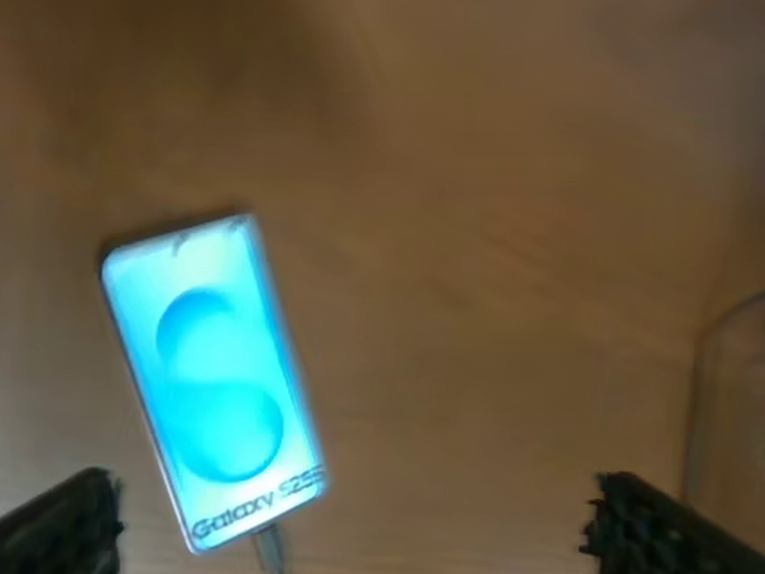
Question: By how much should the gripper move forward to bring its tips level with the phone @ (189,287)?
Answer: 16.7 centimetres

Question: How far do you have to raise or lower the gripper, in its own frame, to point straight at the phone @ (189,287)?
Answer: down 3.9 centimetres

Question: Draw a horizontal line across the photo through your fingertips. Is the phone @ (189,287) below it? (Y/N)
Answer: N

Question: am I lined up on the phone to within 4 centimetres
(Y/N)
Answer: N

